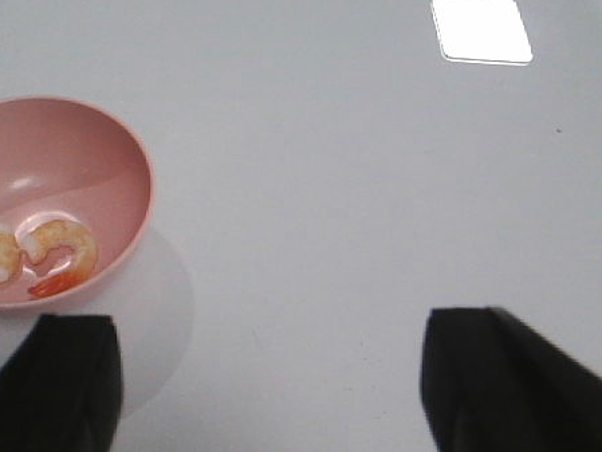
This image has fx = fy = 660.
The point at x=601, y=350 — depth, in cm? About 41.6 cm from the camera.
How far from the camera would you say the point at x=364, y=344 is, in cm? It's 39.5 cm away.
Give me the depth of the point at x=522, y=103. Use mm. I'd estimate 510 mm.
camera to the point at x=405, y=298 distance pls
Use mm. Maybe 413 mm.
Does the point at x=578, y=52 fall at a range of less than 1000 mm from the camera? yes
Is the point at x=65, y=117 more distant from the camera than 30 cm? yes
